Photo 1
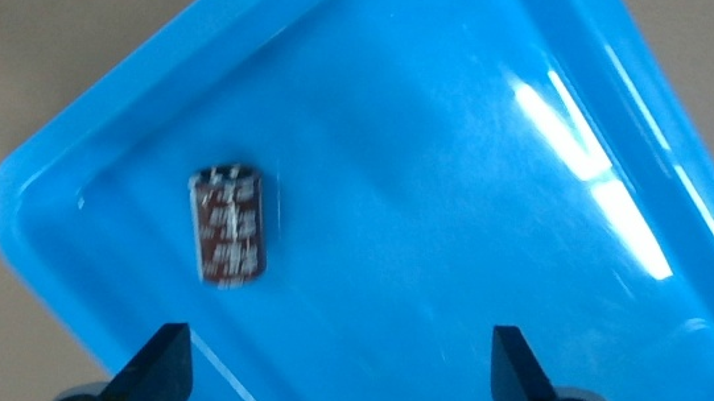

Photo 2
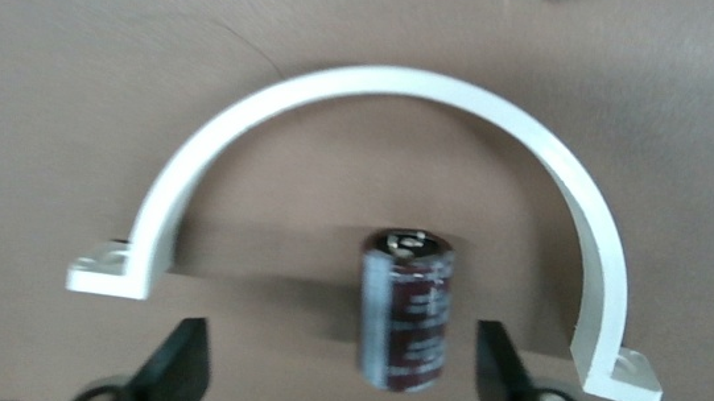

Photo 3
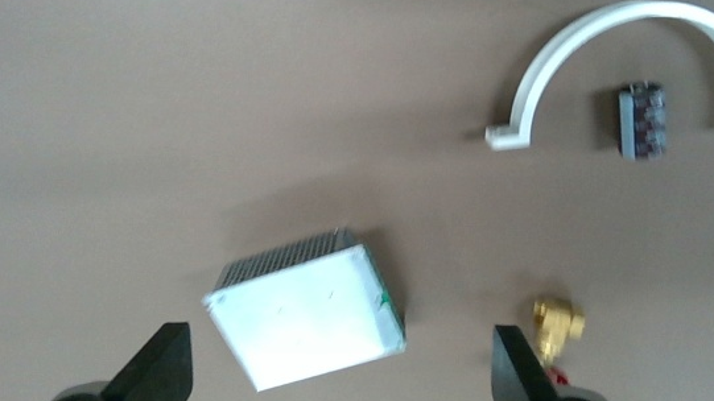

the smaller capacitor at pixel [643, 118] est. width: 3cm
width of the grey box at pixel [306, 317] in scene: 13cm
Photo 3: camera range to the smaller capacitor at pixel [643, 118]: 35cm
